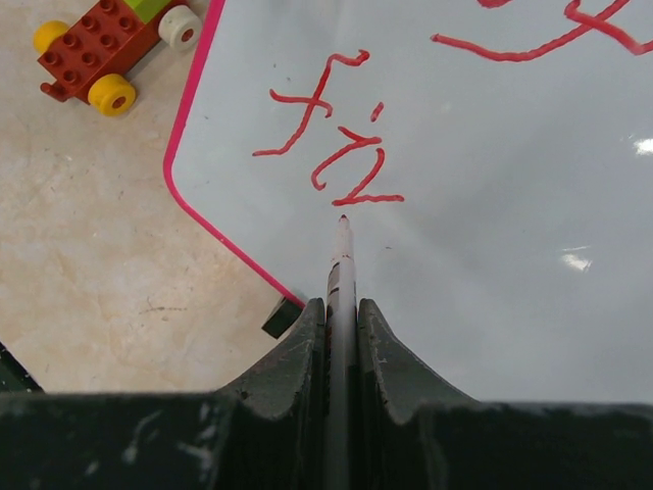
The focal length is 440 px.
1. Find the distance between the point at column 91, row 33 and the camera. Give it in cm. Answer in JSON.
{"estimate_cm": 28.6}
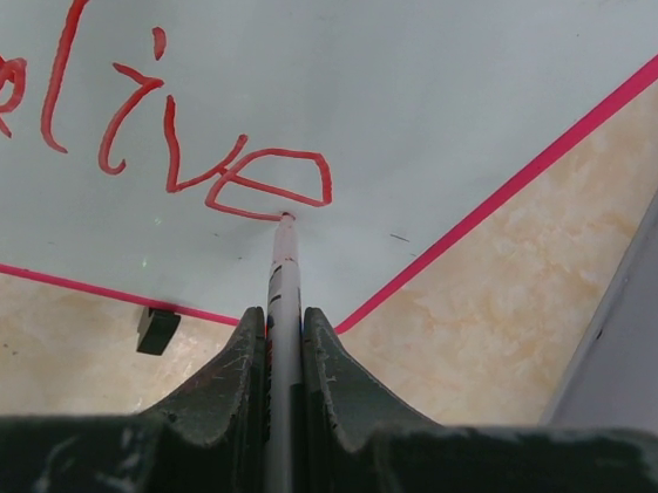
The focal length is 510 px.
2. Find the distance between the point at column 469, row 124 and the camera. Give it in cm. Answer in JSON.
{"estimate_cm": 15.0}
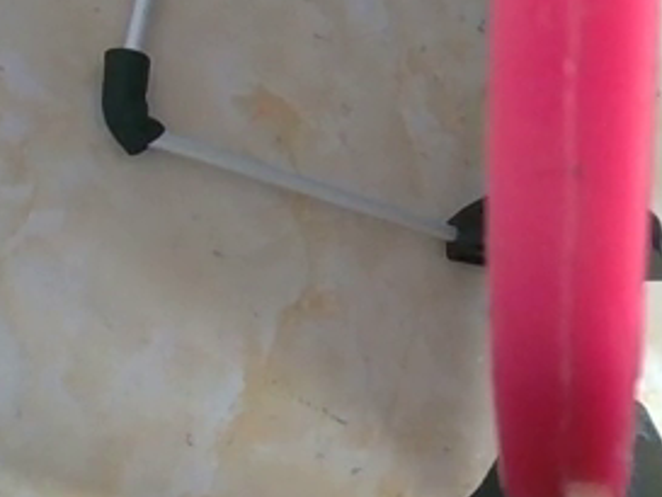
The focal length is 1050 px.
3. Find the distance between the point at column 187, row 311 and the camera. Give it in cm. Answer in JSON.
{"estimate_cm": 27.8}
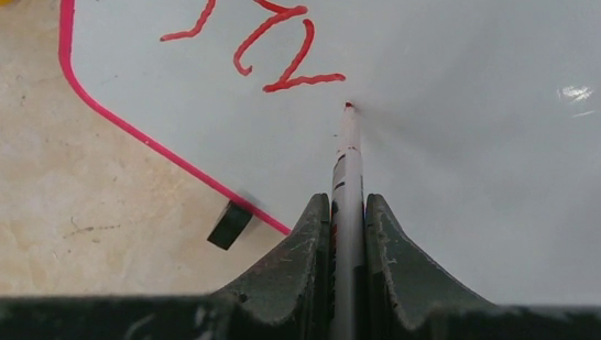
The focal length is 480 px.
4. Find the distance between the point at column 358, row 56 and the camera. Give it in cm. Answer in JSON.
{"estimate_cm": 17.0}
